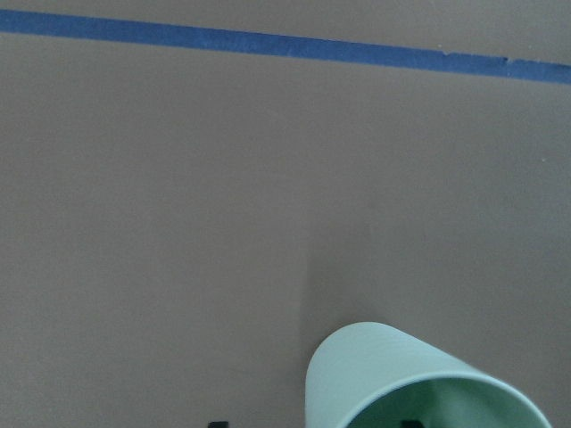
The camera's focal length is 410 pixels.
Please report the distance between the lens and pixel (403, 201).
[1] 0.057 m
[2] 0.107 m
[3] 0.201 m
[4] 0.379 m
[3] 0.201 m
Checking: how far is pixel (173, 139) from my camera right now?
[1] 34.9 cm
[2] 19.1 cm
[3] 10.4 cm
[2] 19.1 cm
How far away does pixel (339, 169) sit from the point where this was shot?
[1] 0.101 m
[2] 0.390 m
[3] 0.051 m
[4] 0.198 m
[4] 0.198 m
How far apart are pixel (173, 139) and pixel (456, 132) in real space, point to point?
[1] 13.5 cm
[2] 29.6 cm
[1] 13.5 cm
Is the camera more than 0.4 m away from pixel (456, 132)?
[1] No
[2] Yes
[1] No
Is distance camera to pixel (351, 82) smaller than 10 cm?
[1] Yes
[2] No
[2] No
